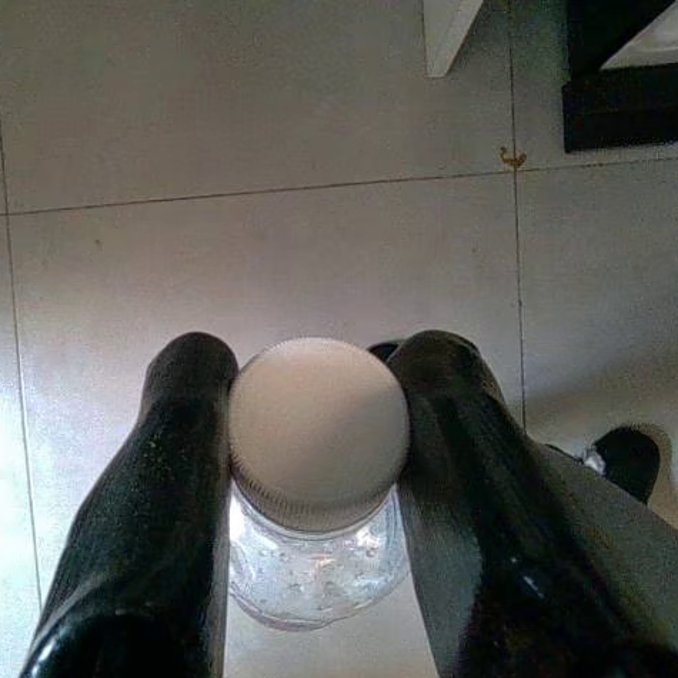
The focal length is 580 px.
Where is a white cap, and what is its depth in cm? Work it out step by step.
Position in the image: (319, 424)
Edge pixels: (319, 339), (319, 531)
Apparent span = 531 - 339 = 192 px
Physical span ≈ 3.0 cm
Depth = focal length * physical span / apparent span = 580 * 3.0 / 192 = 9.1 cm
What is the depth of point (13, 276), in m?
0.691
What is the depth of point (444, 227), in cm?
63.1
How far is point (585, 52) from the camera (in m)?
0.557
